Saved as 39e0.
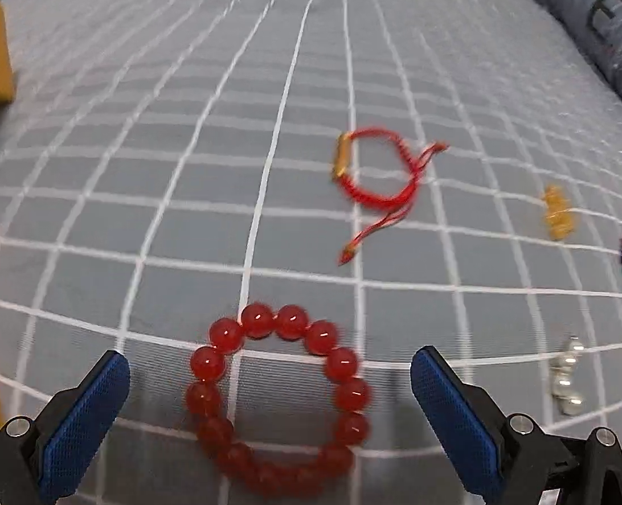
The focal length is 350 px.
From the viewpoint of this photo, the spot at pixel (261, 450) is 0.11 m away.
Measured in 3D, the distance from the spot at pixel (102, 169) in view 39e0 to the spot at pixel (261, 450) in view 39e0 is 0.18 m.
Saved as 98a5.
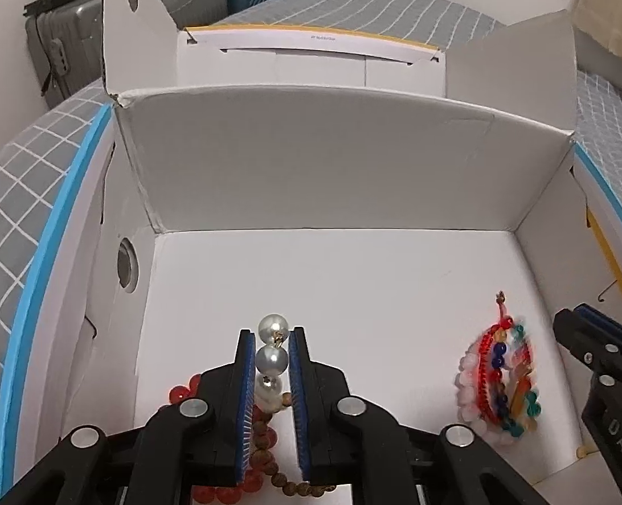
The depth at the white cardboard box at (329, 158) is 0.22 m.
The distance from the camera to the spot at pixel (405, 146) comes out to 0.22 m.
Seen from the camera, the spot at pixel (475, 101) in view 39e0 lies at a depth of 0.29 m.
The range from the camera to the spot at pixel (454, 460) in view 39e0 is 0.08 m.
